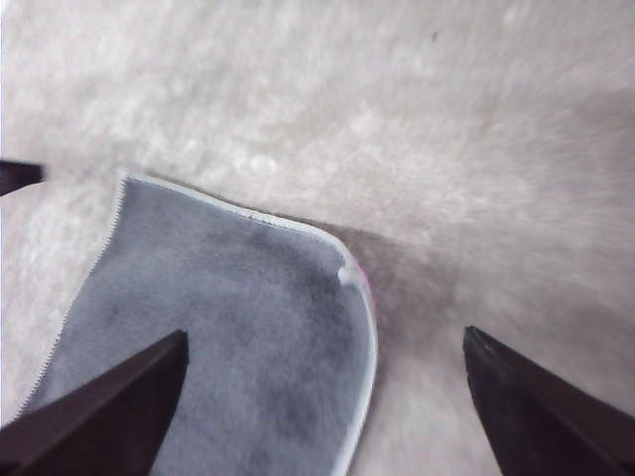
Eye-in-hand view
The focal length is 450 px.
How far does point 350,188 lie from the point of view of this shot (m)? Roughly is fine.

around 0.23 metres

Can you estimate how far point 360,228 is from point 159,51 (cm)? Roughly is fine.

around 29 centimetres

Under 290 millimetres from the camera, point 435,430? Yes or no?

yes

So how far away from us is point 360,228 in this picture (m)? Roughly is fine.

around 0.22 metres

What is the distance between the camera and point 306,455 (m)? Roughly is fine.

around 0.20 metres

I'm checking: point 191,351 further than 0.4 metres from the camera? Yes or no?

no

